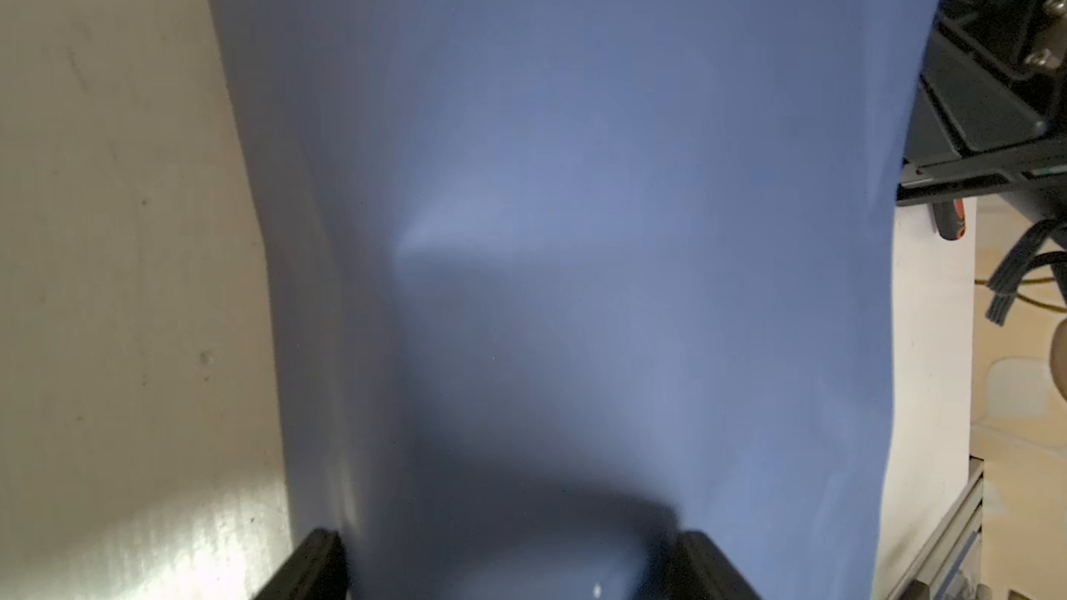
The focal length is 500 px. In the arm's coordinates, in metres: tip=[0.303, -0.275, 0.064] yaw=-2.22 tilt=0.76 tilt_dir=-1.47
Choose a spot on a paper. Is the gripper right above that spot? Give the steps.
Paper: pixel (570, 142)
Spot straight below the gripper: (393, 477)
Gap right in the image ≈ -0.009 m, after correcting for the viewing angle (in raw pixels, the point is right of the landing spot)
Gap up in the image ≈ 0.068 m
Image right, in the arm's axes = (cos(yaw), sin(yaw)) = (cos(-2.22), sin(-2.22)) = (-0.605, -0.797)
Image up, in the arm's axes = (-sin(yaw), cos(yaw)) = (0.797, -0.605)
Move = gap right × image right + gap up × image up = -0.009 × (-0.605, -0.797) + 0.068 × (0.797, -0.605) = (0.060, -0.034) m
Goal = tip + move = (0.303, -0.275) + (0.060, -0.034) = (0.363, -0.309) m
Length of the move = √(0.060² + (-0.034)²) = 0.069 m
Lined up (within 0.02 m)? 0.069 ≥ 0.02, so no
